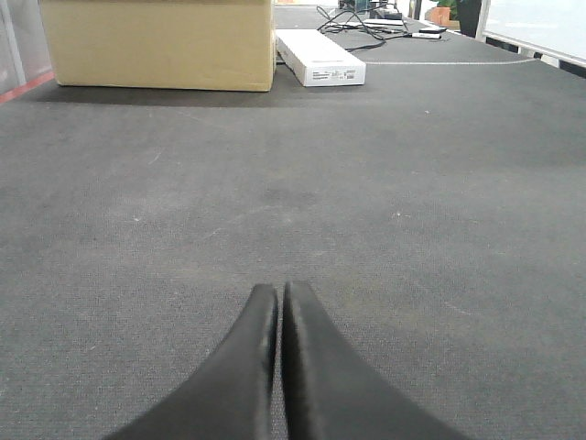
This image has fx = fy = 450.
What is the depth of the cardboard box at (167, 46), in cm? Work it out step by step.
True span ≈ 44.5 cm
Edge pixels: (48, 46), (273, 46)
Span in pixels = 273 - 48 = 225 px
Depth = focal length × true span / span in pixels = 450 × 44.5 / 225 = 89.0 cm
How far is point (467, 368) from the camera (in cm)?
30.6
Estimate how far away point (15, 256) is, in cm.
41.7
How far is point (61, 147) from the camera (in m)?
0.667
